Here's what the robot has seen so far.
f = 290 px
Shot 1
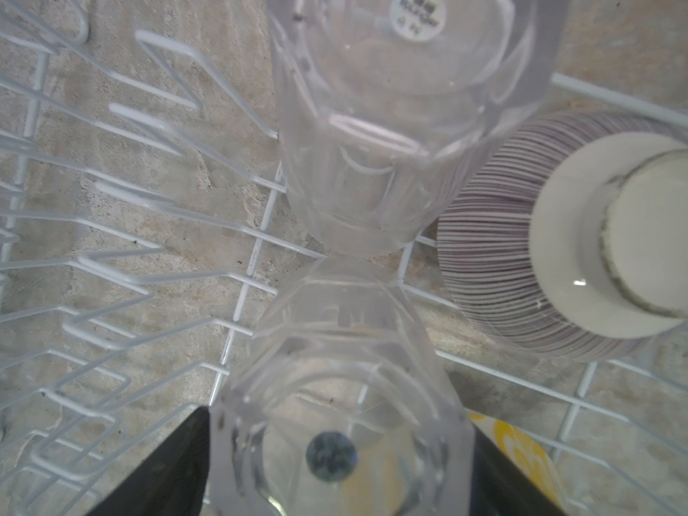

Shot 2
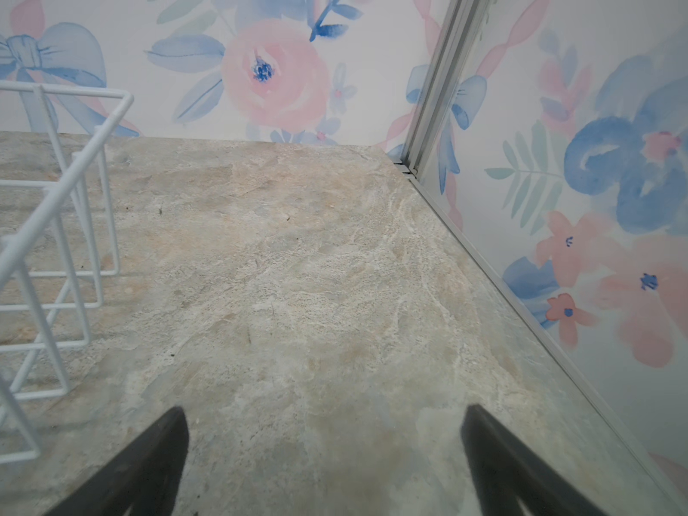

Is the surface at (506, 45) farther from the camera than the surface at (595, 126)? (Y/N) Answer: Y
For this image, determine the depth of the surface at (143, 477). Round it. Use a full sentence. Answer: The surface at (143, 477) is at a depth of 7 centimeters.
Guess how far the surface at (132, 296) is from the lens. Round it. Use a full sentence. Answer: The surface at (132, 296) sits 20 centimeters from the camera.
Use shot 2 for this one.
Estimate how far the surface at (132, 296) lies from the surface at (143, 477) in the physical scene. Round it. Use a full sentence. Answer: The Euclidean distance from the surface at (143, 477) to the surface at (132, 296) measures 17 centimeters.
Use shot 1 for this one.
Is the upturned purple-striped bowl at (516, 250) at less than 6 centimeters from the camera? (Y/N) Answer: N
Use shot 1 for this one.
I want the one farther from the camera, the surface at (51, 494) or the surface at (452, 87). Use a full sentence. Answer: When the surface at (51, 494) and the surface at (452, 87) are compared by camera distance, the farther is the surface at (51, 494).
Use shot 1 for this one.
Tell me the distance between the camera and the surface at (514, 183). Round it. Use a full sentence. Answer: The surface at (514, 183) appears at a camera distance of 12 centimeters.
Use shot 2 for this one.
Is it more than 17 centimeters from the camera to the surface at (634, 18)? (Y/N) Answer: Y
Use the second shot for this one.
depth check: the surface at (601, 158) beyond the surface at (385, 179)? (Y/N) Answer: N
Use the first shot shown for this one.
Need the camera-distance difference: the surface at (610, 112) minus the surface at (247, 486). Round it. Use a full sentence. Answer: The depth offset of the surface at (610, 112) relative to the surface at (247, 486) is 5 centimeters.
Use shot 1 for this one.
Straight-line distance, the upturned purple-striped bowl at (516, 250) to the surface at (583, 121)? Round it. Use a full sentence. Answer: The distance separating the upturned purple-striped bowl at (516, 250) and the surface at (583, 121) is roughly 5 centimeters.
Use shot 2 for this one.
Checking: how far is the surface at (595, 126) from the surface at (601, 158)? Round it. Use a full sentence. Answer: From the surface at (595, 126) to the surface at (601, 158) it is 3 centimeters.
